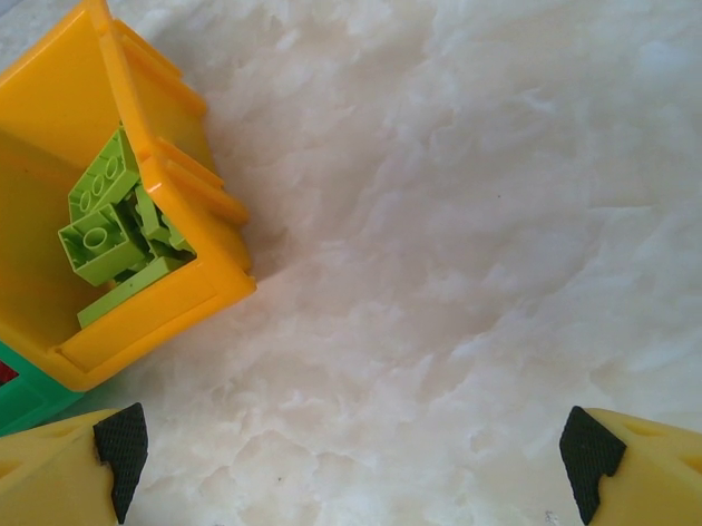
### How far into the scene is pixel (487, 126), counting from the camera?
21.2 centimetres

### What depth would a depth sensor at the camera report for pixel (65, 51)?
24.8 centimetres

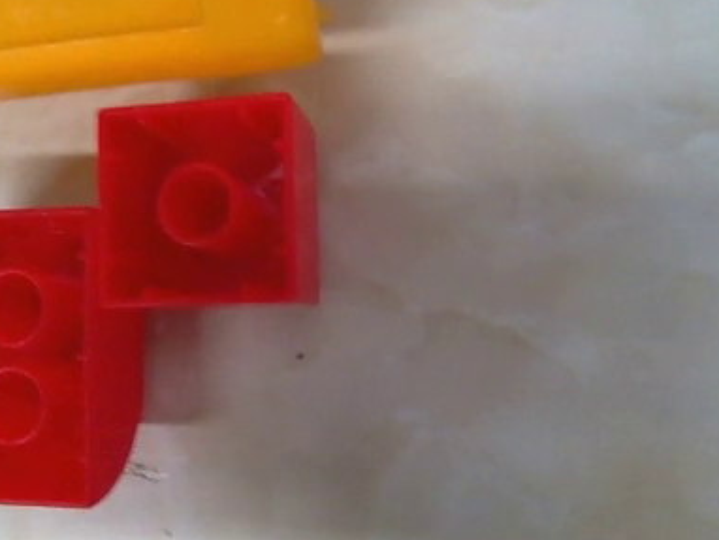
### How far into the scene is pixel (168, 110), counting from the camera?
11.5 centimetres

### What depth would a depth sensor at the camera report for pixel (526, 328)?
12.8 centimetres

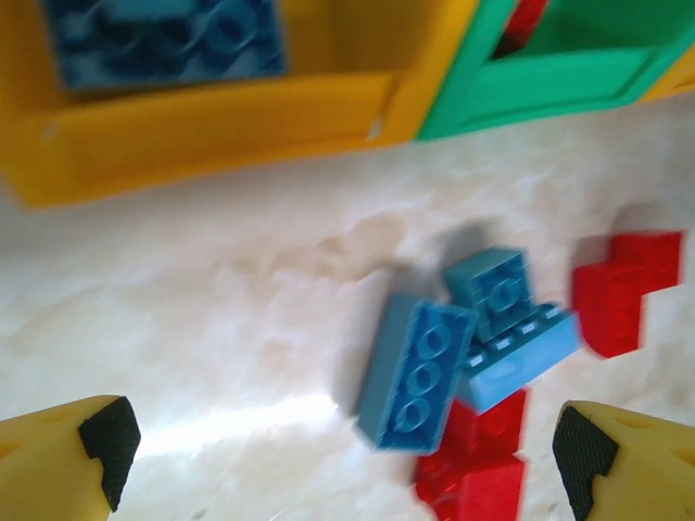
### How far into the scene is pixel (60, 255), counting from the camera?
13.9 centimetres

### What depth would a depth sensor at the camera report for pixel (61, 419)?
7.9 centimetres

